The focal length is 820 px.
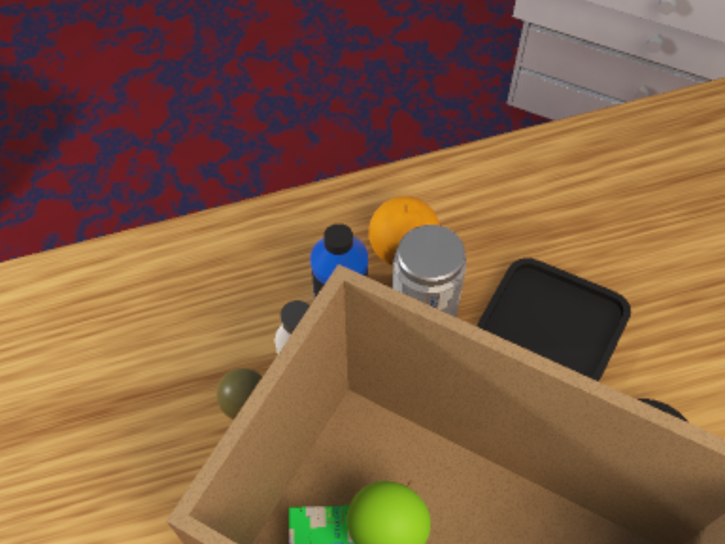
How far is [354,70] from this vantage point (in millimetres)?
2074

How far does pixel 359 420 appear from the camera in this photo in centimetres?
86.6

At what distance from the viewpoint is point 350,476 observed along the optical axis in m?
0.83

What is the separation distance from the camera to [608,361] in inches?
35.18

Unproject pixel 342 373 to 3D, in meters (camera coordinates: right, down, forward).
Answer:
(-0.021, 0.103, 0.833)

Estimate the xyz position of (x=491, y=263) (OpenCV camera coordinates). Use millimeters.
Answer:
(148, -8, 977)

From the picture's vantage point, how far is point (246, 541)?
766 mm

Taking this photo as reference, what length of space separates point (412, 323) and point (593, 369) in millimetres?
290

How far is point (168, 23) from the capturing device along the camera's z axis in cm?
217.7

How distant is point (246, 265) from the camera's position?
38.52 inches

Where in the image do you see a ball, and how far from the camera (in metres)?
(236,390), 0.827 metres

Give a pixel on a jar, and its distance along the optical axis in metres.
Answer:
(431,267), 0.810 metres

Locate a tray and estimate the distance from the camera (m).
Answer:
(557, 316), 0.935 m

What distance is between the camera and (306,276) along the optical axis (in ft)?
3.18
